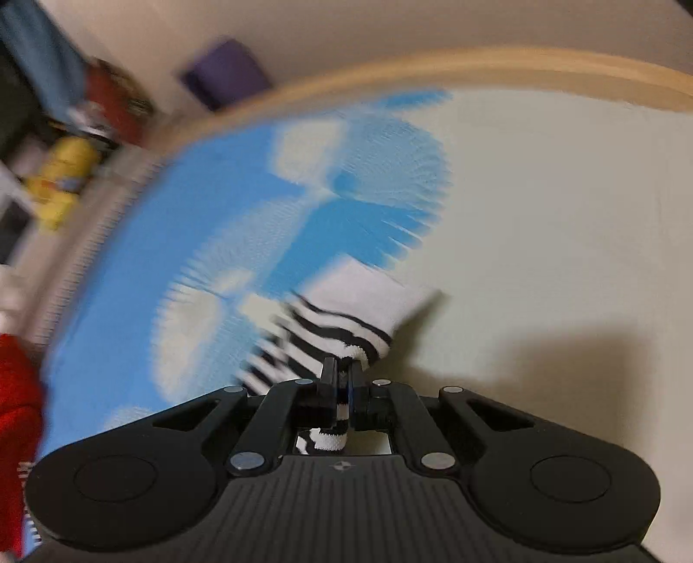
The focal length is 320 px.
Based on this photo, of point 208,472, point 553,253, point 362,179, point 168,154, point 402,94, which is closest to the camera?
point 208,472

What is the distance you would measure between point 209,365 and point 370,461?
242 millimetres

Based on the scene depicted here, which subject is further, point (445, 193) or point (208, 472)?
point (445, 193)

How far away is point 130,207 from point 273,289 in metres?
0.835

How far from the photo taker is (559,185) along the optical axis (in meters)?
0.182

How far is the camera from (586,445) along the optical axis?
0.170 feet

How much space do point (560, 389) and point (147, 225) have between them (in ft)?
2.365

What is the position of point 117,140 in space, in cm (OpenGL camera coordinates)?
(-83.5, 56.2, -85.7)

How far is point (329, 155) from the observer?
33.6 cm

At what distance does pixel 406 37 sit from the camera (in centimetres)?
54.6

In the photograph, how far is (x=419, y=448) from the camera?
61mm

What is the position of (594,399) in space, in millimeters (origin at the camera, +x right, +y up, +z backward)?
(122, -52, -118)

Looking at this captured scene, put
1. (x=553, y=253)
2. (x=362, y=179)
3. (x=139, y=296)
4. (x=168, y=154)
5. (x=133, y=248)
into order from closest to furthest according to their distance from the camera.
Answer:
(x=553, y=253), (x=362, y=179), (x=139, y=296), (x=133, y=248), (x=168, y=154)

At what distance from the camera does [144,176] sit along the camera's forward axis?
896 mm

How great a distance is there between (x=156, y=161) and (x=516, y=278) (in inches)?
45.43

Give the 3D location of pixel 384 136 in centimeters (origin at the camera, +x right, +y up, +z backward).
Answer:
(4.0, 16.4, -30.5)

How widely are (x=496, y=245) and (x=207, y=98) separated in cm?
95.4

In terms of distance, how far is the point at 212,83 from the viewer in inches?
29.18

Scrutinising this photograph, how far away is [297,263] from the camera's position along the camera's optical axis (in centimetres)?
27.0

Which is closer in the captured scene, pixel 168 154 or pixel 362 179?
pixel 362 179

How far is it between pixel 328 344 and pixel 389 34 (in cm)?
74.5

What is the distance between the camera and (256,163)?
428 millimetres

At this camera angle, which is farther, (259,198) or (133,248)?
(133,248)
